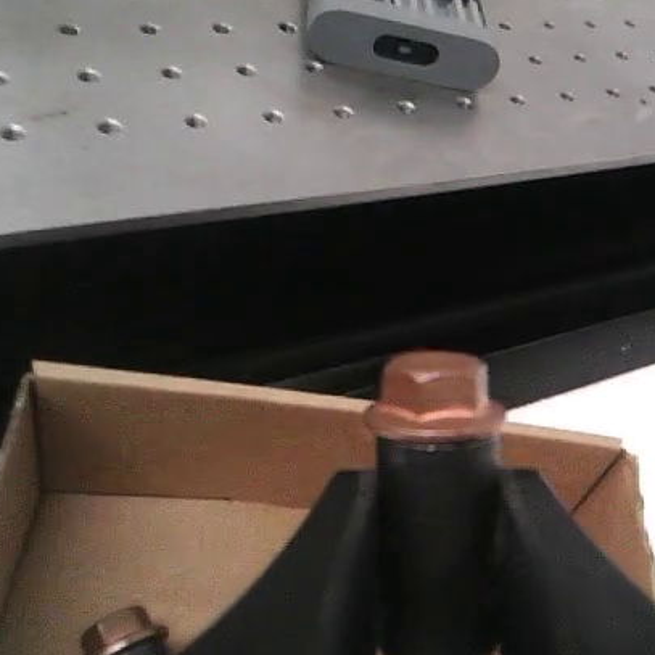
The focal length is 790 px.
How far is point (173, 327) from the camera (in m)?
0.232
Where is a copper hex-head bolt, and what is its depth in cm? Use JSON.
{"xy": [435, 399], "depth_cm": 10.5}
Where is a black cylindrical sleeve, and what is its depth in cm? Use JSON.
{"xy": [435, 580], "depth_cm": 10.5}
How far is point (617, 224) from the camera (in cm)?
32.1
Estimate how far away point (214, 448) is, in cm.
20.8
